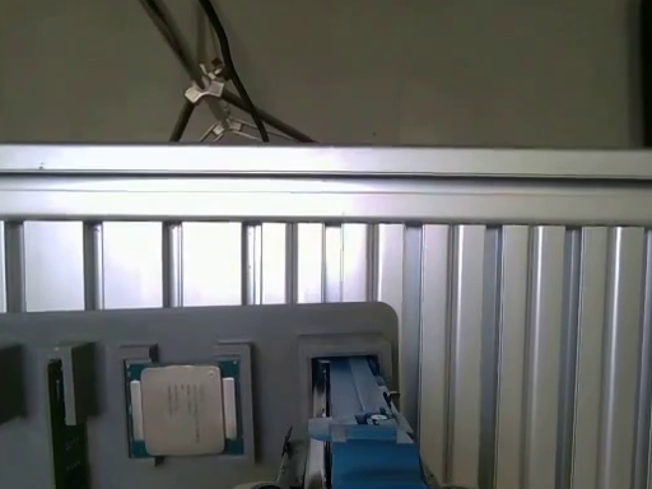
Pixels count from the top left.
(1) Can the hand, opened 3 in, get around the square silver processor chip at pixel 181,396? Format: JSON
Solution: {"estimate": true}
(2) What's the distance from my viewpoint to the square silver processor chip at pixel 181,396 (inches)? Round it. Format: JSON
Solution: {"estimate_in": 9}
